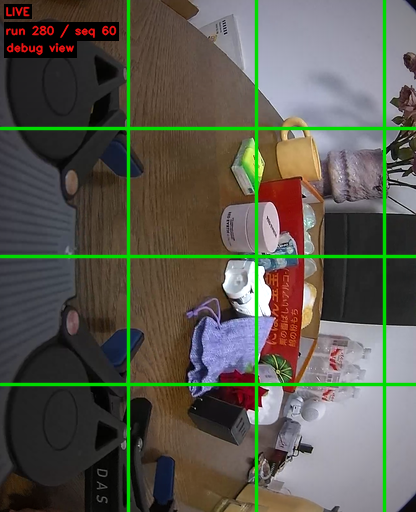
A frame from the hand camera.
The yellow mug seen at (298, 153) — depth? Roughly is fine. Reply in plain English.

Looking through the camera, the yellow mug seen at (298, 153) is about 15 in away.

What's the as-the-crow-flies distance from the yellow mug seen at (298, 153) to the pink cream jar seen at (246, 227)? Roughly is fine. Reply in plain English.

As the crow flies, the yellow mug seen at (298, 153) to the pink cream jar seen at (246, 227) is 10 in.

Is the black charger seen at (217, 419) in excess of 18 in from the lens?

no

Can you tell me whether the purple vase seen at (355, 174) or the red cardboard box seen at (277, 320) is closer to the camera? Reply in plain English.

Between the purple vase seen at (355, 174) and the red cardboard box seen at (277, 320), the one more in the foreground is the red cardboard box.

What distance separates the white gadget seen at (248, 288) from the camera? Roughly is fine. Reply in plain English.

Relative to the camera, the white gadget seen at (248, 288) sits at a depth of 10 in.

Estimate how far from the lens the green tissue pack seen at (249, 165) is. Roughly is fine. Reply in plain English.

In this image, the depth of the green tissue pack seen at (249, 165) is roughly 11 in.

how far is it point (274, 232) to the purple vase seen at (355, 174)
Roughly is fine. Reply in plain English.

Measured in 3D, the distance from point (274, 232) to the purple vase seen at (355, 174) is 14 in.

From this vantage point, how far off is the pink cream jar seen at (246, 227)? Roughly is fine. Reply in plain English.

The pink cream jar seen at (246, 227) sits 9 in from the camera.

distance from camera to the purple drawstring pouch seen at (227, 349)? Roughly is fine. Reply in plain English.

From the viewpoint of this photo, the purple drawstring pouch seen at (227, 349) is 9 in away.

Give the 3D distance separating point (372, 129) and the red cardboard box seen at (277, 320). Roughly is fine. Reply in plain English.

A string stretched from point (372, 129) to the red cardboard box seen at (277, 320) would measure 23 in.

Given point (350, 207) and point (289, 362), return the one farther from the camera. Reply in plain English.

For point (350, 207) versus point (289, 362), the deeper object is point (350, 207).

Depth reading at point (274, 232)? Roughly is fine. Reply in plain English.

From where the picture was taken, point (274, 232) is about 10 in away.

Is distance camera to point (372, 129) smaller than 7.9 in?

no

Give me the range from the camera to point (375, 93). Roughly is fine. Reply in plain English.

Seen from the camera, point (375, 93) lies at a depth of 17 in.

